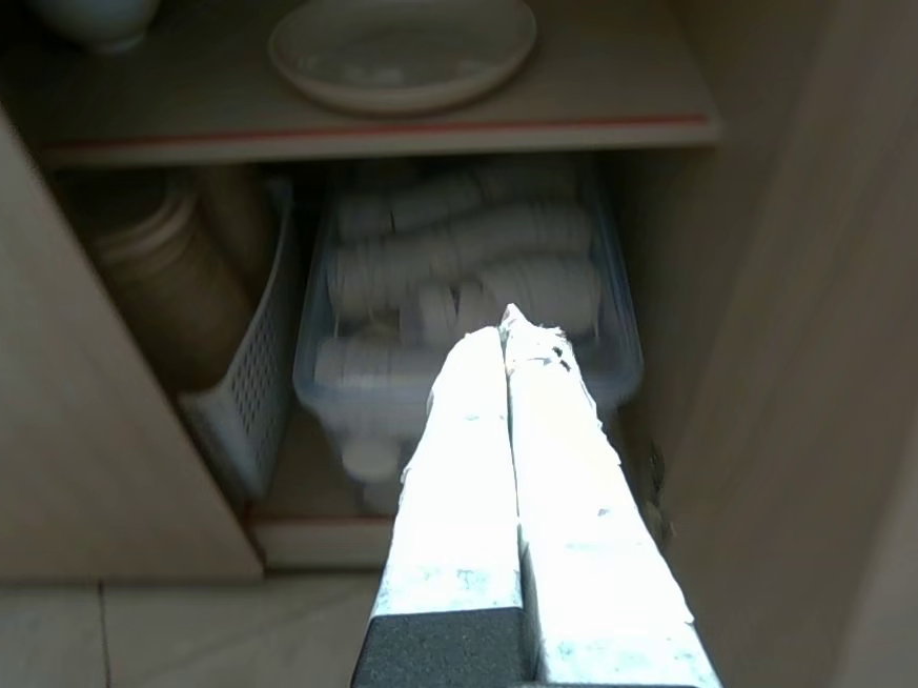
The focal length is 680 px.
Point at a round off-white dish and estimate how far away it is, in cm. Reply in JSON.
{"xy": [378, 56], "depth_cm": 53.3}
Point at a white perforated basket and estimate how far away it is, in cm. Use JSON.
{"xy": [238, 413], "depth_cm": 66.0}
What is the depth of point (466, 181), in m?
0.772
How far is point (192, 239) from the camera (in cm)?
59.3
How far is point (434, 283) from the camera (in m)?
0.665
